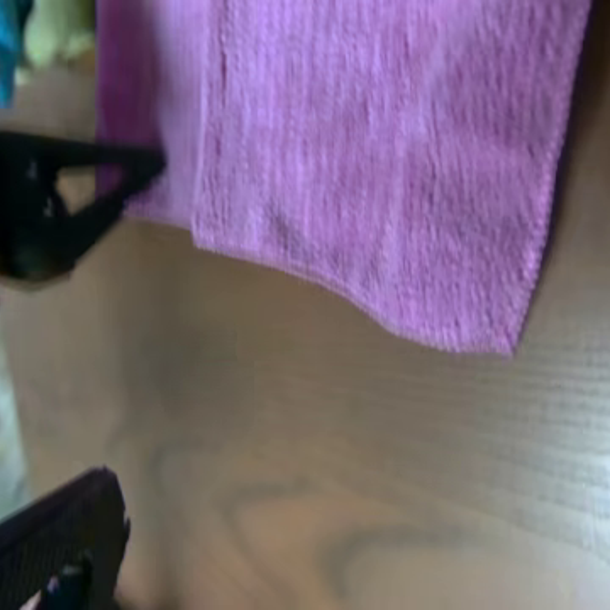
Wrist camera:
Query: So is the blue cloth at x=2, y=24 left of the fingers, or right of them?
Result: Easy: left.
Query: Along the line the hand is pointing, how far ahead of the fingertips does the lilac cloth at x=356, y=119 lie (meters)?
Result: The lilac cloth at x=356, y=119: 0.126m.
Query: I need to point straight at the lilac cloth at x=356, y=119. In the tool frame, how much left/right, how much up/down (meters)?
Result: Move the gripper 0.002m to the left and 0.050m up.
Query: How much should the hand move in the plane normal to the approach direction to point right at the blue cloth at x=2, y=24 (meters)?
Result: The in-plane displacement from the gripper axis to the blue cloth at x=2, y=24 amounts to 0.238m to the left and 0.089m up.
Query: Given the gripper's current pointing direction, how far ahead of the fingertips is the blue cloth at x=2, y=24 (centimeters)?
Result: That'd be 32.7cm.
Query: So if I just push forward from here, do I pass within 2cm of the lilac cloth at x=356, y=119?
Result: no
